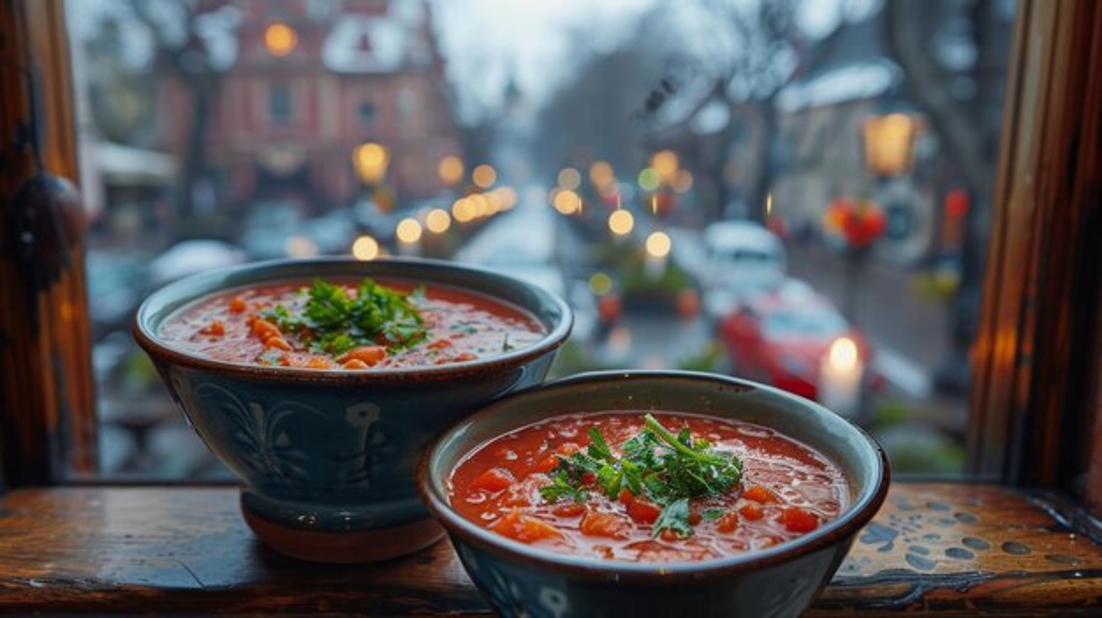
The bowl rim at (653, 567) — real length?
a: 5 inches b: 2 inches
a
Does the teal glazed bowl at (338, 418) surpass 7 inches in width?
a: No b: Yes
a
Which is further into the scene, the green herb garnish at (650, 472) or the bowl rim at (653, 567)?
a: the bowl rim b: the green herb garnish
b
